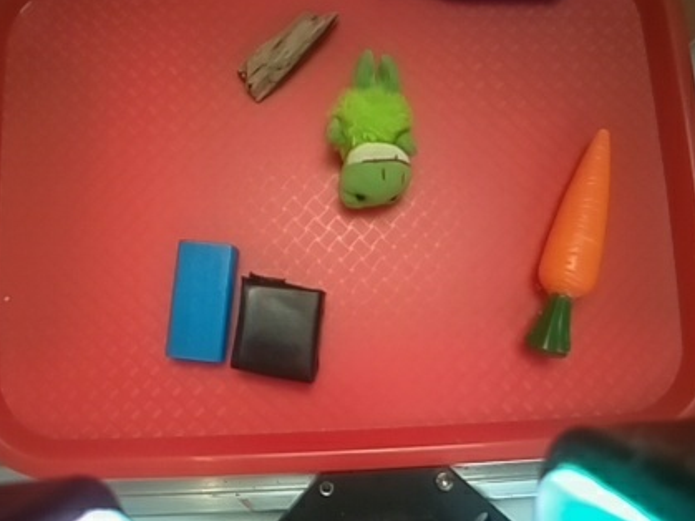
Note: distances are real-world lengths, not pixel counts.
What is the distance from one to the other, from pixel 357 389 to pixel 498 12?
231mm

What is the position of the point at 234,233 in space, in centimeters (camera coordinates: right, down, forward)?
(-6.1, -1.5, 30.0)

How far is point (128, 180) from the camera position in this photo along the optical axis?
30.4 centimetres

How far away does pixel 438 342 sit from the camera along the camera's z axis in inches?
11.46

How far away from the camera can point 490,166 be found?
30.9 cm

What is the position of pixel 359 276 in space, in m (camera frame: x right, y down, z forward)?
(0.006, 0.008, 0.297)

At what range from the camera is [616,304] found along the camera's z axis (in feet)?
0.973

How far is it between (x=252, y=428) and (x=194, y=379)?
0.041m

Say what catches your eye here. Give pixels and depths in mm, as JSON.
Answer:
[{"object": "green plush toy", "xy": [372, 128], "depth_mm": 281}, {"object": "orange carrot", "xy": [574, 236], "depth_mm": 286}, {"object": "wood chip", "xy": [287, 55], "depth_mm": 307}, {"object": "red tray", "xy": [57, 409], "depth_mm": 282}, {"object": "blue block", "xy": [203, 299], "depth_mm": 283}, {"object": "black block", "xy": [281, 327], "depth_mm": 280}]

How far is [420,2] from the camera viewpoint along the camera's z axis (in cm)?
32.6

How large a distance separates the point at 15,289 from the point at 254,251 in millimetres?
133

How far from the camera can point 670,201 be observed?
12.04 inches

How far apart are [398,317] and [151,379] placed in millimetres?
136

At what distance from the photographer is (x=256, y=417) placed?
0.283m

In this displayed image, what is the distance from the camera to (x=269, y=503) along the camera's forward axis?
282 mm
